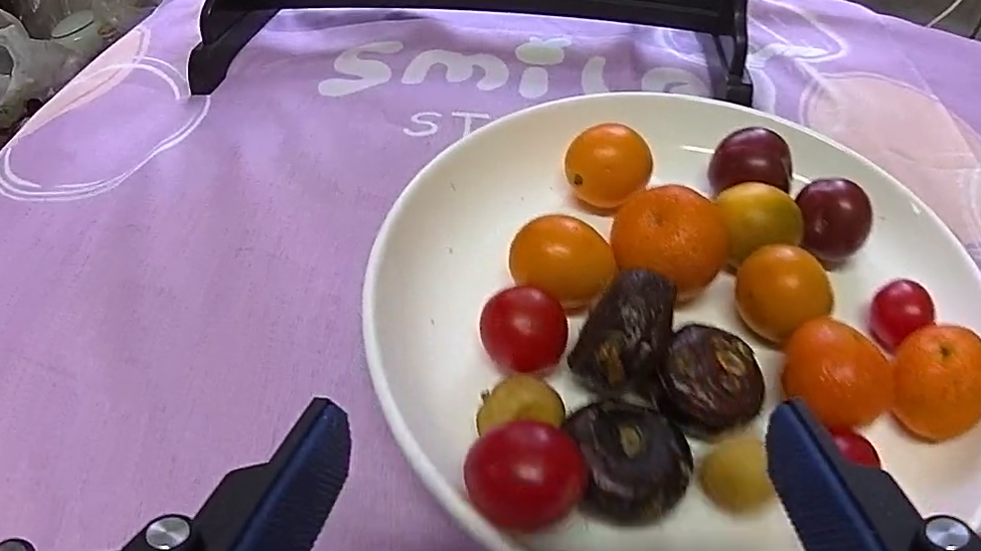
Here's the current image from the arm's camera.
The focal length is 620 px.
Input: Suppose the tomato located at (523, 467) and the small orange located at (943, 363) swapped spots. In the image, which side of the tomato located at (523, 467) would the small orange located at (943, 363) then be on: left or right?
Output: left
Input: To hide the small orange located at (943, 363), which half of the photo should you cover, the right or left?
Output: right
